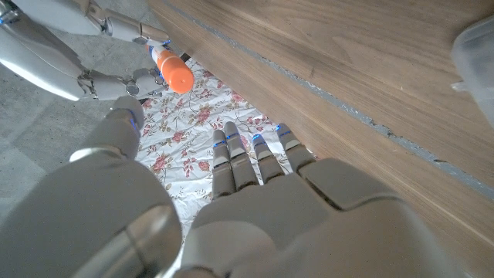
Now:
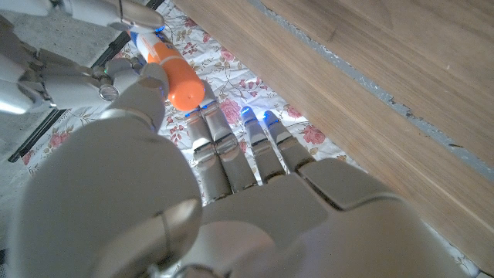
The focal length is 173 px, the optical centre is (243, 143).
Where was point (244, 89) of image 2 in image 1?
[251, 125]
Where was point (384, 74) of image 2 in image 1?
[358, 99]
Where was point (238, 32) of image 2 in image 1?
[243, 77]
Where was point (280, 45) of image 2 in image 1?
[276, 85]
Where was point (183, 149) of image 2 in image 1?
[194, 180]
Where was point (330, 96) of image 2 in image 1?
[324, 124]
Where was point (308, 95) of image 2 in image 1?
[306, 126]
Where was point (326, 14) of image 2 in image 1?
[304, 57]
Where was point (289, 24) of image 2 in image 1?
[280, 67]
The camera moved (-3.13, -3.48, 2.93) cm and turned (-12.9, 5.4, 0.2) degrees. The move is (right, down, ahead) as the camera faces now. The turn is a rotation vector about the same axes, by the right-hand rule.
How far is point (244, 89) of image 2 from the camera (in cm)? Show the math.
Same point in image 1: (251, 125)
Lens distortion: small, but non-square pixels can throw off triangulation
Estimated depth ~ 54.9 cm
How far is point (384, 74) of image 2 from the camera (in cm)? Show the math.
Same point in image 1: (358, 99)
Lens distortion: small, but non-square pixels can throw off triangulation
Estimated depth ~ 20.9 cm
